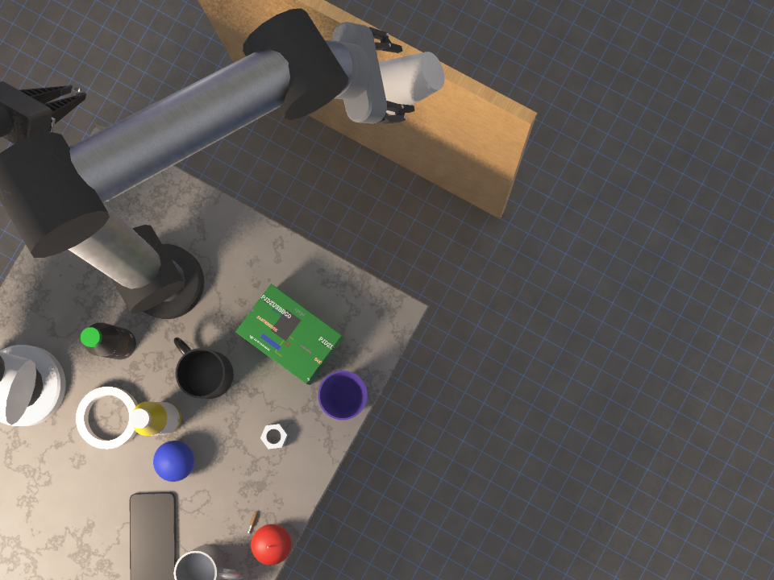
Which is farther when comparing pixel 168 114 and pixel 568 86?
pixel 568 86

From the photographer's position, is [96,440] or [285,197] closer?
[96,440]

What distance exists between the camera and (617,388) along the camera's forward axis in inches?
100.39

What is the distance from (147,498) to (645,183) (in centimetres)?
134.0

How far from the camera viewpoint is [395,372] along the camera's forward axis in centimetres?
257.5

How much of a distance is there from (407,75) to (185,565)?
2.882 feet

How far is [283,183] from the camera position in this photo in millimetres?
2633

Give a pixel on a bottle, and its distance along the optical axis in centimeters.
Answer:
[108,341], 179.6 centimeters

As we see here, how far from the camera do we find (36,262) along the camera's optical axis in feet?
6.416

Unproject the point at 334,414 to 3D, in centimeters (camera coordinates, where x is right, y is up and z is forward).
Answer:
(-8.5, -20.0, 184.6)

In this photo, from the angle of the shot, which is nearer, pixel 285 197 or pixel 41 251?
pixel 41 251

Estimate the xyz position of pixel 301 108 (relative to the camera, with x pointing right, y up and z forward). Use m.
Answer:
(-0.108, 0.229, 1.443)

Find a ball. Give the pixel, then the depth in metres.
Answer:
[173,461], 1.843 metres

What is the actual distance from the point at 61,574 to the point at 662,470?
1308mm

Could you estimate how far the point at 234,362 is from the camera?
6.308 feet

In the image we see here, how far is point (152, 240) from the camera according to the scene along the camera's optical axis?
5.720 ft

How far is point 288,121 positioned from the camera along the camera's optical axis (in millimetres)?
2648

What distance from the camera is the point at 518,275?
2587 millimetres

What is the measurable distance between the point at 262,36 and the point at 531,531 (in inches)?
58.07
